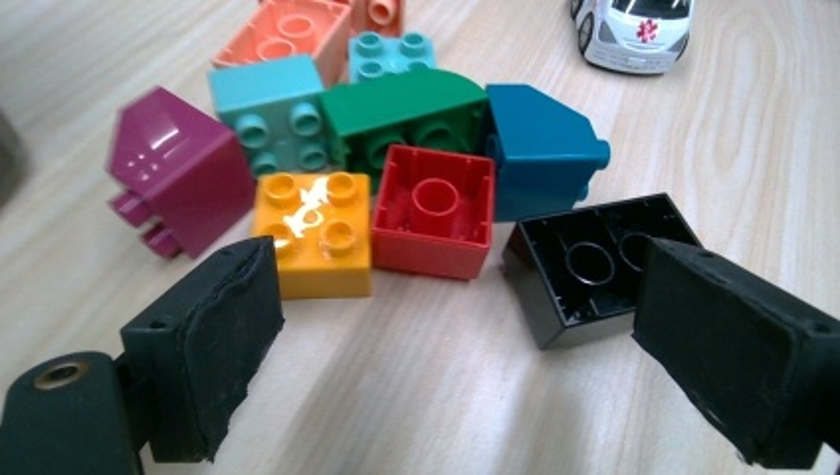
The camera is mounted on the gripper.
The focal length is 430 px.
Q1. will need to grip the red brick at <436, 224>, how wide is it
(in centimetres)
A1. roughly 3 cm

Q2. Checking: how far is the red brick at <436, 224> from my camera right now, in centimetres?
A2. Its depth is about 12 cm.

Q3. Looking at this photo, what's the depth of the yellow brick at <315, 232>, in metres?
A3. 0.12 m.

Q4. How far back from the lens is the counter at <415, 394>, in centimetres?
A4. Its depth is about 12 cm.

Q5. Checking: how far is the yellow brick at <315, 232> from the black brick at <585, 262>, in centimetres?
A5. The distance is about 8 cm.

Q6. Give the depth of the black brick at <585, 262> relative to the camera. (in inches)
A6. Looks like 5 in.

